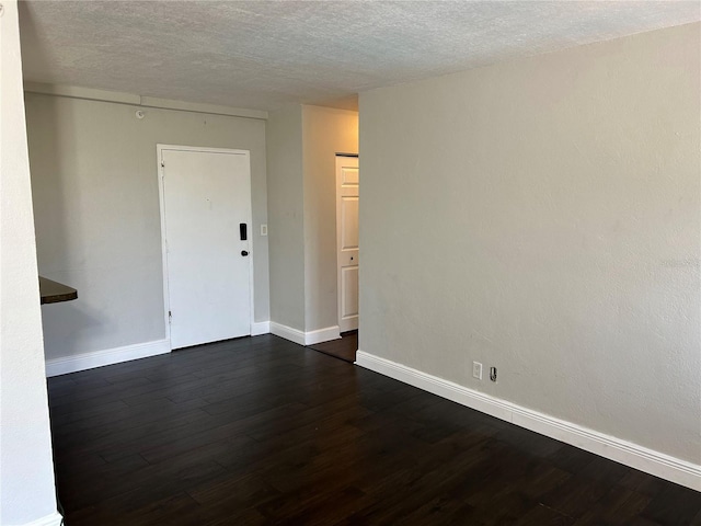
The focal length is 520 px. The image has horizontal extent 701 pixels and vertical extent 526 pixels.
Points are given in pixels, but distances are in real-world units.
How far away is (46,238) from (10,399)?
94.6 inches

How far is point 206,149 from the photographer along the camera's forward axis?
4.91 meters

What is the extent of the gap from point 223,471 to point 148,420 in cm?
92

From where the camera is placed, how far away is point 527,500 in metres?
2.54

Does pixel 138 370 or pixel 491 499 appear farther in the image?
pixel 138 370

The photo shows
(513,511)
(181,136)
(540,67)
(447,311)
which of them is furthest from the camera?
(181,136)

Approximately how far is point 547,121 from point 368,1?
141 centimetres

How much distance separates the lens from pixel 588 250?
9.62ft

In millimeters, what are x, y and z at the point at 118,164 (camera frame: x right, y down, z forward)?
(-1974, -836, 4434)

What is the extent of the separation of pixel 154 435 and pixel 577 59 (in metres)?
3.33

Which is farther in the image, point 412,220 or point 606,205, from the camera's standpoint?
point 412,220

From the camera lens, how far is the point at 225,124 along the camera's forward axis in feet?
16.5

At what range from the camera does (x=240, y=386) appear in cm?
405

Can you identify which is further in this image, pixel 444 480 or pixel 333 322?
pixel 333 322

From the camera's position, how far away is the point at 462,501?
99.6 inches

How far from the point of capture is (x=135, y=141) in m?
4.51

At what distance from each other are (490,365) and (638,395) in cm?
92

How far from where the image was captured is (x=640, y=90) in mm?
2674

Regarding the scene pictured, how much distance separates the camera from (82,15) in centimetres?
242

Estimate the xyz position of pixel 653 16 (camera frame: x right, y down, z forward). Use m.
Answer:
(1.40, -1.14, 2.41)

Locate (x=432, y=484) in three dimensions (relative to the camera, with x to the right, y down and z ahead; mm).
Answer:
(419, 1138, 2668)

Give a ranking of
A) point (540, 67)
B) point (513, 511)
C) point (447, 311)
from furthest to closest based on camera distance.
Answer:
point (447, 311) → point (540, 67) → point (513, 511)

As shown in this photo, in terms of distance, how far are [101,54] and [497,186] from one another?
8.38ft
